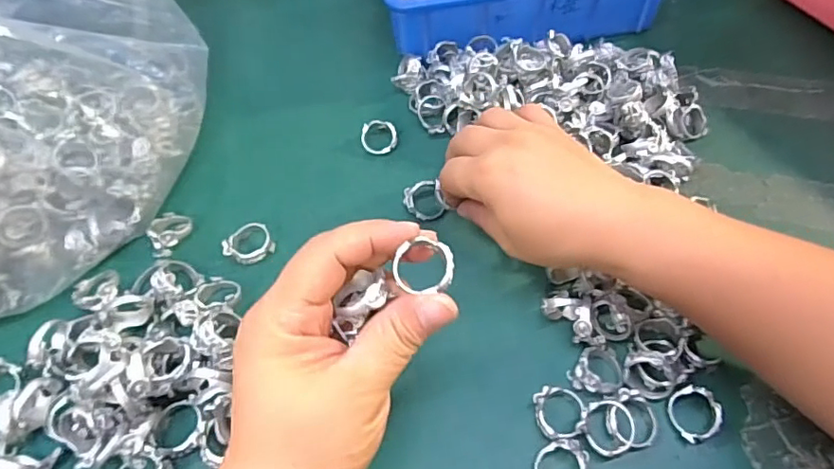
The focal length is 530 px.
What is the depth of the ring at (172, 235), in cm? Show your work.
Opposite edges: (190, 218), (154, 256)
True size ≈ 3.3 cm
Apparent size = sqrt((190 - 154)^2 + (256 - 218)^2) = 52 px
Distance from the camera = focal length * true size / apparent size = 530 * 3.3 / 52 = 33.6 cm
